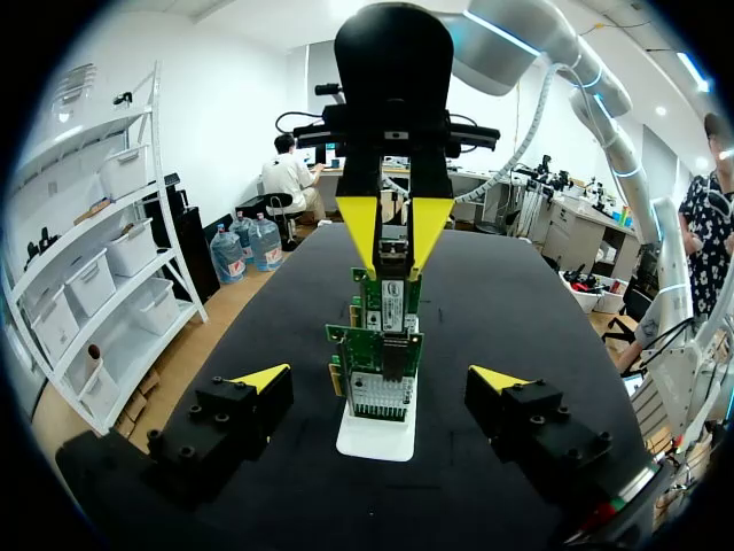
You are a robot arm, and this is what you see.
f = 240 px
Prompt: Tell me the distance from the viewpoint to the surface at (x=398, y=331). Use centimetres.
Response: 15.2 cm

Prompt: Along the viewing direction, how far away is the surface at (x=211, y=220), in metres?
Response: 1.871 m

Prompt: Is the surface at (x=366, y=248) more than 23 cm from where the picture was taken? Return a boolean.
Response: False

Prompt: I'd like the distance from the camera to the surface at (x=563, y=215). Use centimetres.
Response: 150.2 cm

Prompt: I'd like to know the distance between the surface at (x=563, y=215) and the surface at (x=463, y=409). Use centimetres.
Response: 202.2 cm

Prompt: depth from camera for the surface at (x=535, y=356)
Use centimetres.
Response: 30.4 cm

